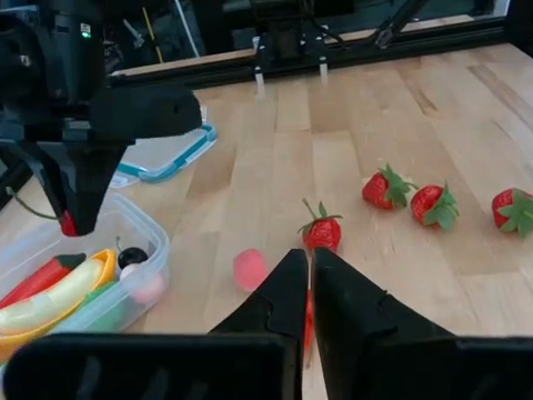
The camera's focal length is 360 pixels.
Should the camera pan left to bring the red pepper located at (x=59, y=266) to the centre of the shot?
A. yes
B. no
A
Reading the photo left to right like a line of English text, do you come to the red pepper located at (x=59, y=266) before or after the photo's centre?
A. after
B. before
B
